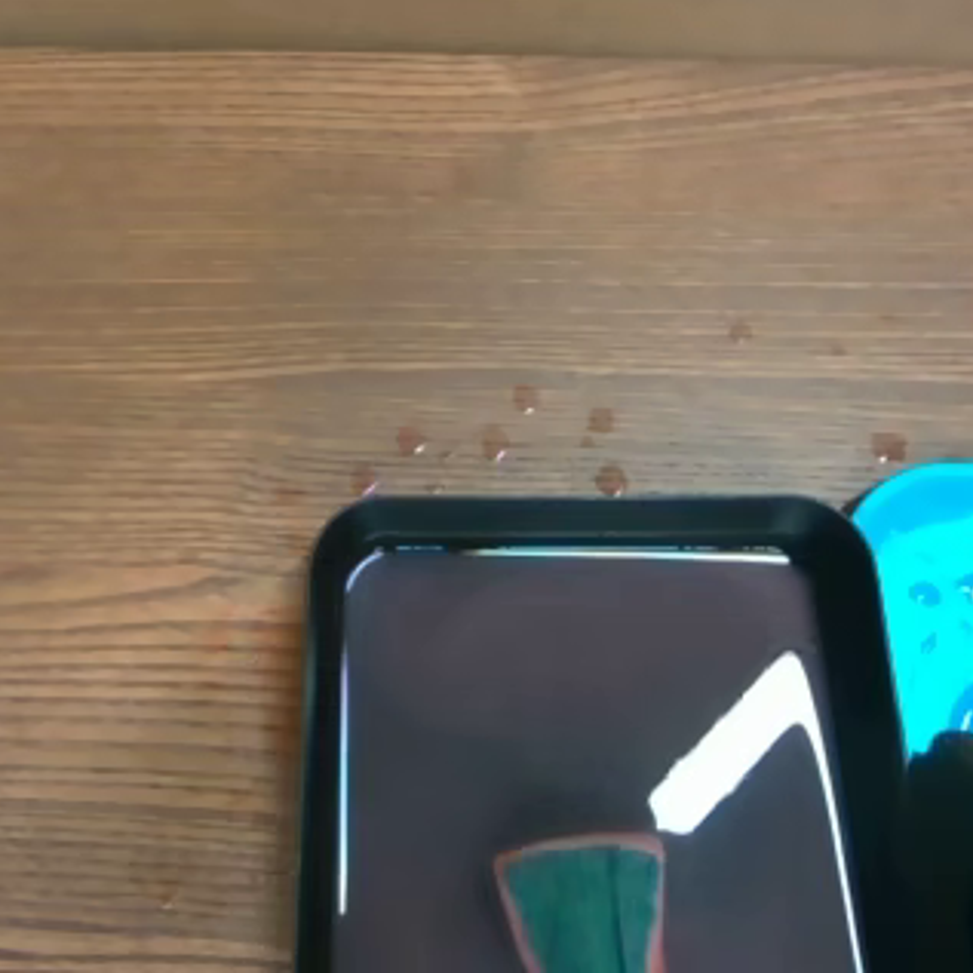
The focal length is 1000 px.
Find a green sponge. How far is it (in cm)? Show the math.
Position in the image: (584, 907)
Opposite edges: (501, 903), (661, 903)
Size in pixels = 661 - 501 = 160 px
Physical size: about 4.8 cm
Distance = focal length * physical size / size in pixels = 1000 * 4.8 / 160 = 30.0 cm
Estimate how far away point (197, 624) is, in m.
0.369
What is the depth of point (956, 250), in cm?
42.4
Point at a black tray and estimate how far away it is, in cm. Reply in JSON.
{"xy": [425, 633], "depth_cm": 36.0}
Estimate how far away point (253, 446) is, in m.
0.397
